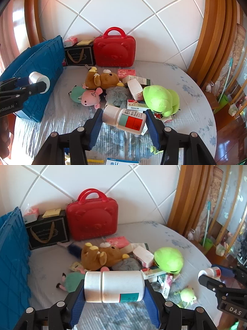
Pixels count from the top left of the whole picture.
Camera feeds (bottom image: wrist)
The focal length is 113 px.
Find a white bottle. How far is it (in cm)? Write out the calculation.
Pixel: (117, 286)
Edge pixels: (114, 270), (114, 303)
Apparent span = 303 - 270 = 33 px
True span ~ 3.1 cm
Distance from the camera = focal length * true span / apparent span = 113 * 3.1 / 33 = 10.6 cm
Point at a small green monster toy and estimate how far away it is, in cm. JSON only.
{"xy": [186, 295], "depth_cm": 38.8}
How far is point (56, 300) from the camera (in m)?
0.385
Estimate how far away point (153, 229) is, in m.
0.859
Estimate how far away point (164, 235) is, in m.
0.805
